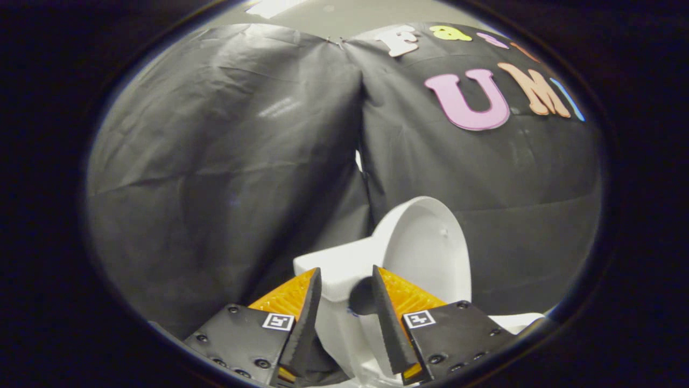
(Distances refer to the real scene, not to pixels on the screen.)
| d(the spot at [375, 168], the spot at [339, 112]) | 27.1 centimeters |
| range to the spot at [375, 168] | 63.7 centimeters |
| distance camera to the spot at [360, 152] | 64.7 centimeters |
